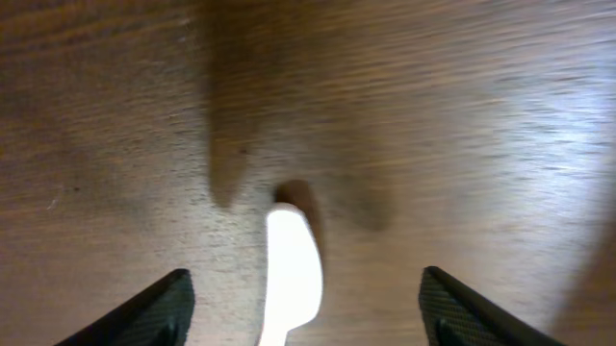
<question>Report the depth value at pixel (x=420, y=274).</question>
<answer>I'd estimate 0.120 meters.</answer>
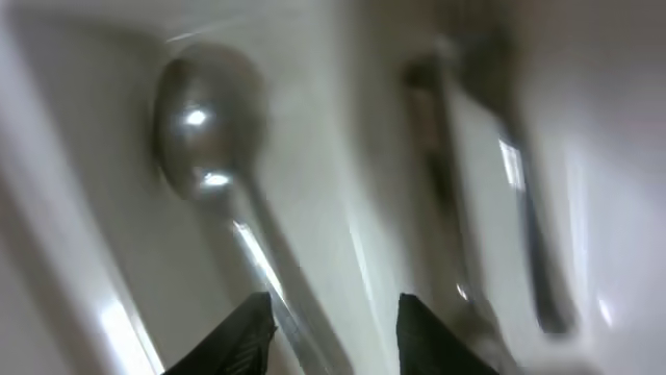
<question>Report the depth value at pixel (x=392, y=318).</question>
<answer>I'd estimate 0.157 meters.</answer>
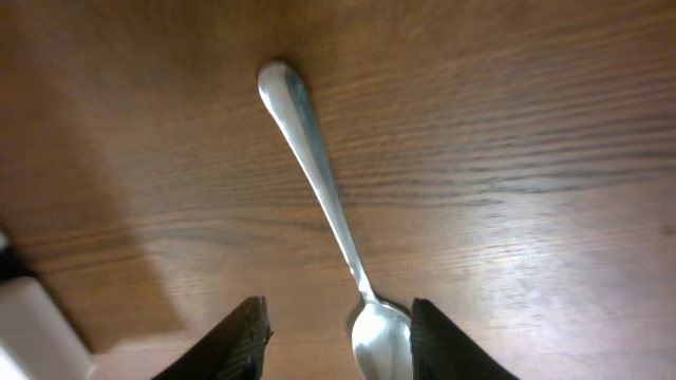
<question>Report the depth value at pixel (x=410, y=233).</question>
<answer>I'd estimate 0.165 meters.</answer>
